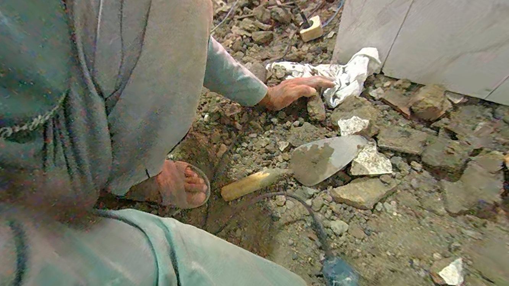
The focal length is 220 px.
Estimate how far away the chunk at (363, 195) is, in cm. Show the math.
Edge pixels: (329, 190), (386, 195)
True span ≈ 11.8 cm
Span in pixels = √((386 - 329)² + (195 - 190)²) = 57 px
Distance = focal length × true span / span in pixels = 220 × 11.8 / 57 = 45.5 cm
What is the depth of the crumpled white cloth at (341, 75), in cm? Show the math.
Edge pixels: (267, 70), (378, 51)
True span ≈ 30.2 cm
Span in pixels = √((378 - 267)² + (70 - 51)²) = 113 px
Distance = focal length × true span / span in pixels = 220 × 30.2 / 113 = 58.8 cm
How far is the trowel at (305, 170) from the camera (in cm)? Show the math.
Edge pixels: (229, 200), (360, 136)
True span ≈ 31.2 cm
Span in pixels = √((360 - 229)² + (200 - 136)²) = 146 px
Distance = focal length × true span / span in pixels = 220 × 31.2 / 146 = 47.0 cm
